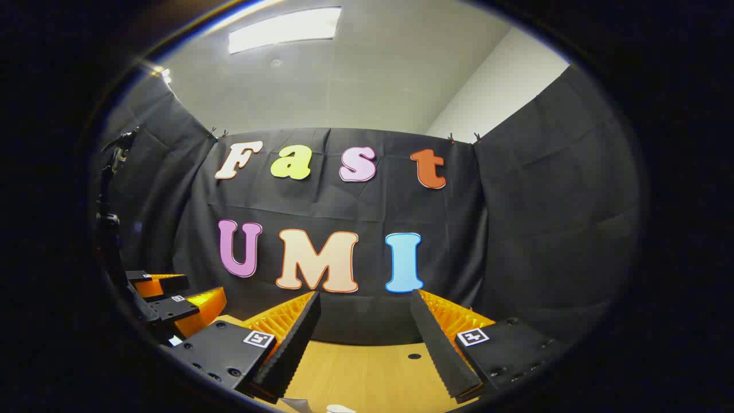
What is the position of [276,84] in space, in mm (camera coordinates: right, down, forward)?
(-1165, -1853, 1572)

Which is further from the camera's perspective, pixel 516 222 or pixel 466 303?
pixel 466 303

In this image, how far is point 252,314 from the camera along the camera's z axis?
641 millimetres

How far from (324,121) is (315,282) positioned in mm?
2577

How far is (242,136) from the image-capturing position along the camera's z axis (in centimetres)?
102.3

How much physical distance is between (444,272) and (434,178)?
0.58m

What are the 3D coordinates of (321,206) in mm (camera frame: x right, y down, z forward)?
(-222, -29, 873)

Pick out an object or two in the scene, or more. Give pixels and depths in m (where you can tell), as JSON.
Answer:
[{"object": "cloth wall", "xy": [516, 230], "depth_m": 0.667}, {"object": "ceiling light", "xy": [284, 28]}, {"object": "white wall", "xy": [499, 80]}, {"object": "dark stand", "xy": [108, 218]}]

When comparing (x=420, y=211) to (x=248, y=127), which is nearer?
(x=420, y=211)

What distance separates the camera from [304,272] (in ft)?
2.43

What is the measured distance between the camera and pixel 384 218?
87.9 cm

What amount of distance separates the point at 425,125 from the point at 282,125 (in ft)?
7.35

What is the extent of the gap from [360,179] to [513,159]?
0.86m

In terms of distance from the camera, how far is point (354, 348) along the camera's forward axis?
621 millimetres

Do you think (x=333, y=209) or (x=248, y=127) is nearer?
(x=333, y=209)

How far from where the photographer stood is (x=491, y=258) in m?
0.79

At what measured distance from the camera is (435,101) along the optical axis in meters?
1.89

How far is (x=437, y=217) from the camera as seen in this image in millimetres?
899
